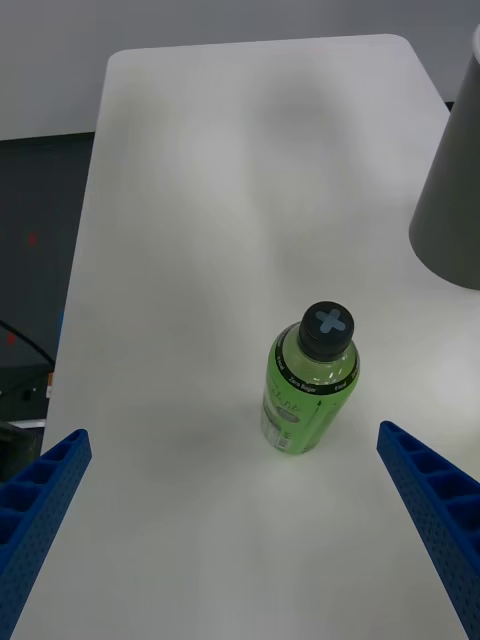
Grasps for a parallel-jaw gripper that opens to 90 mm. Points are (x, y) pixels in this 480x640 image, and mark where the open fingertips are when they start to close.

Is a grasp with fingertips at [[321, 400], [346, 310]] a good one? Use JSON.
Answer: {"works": true}

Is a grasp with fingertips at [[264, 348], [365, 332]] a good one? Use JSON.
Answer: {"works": true}

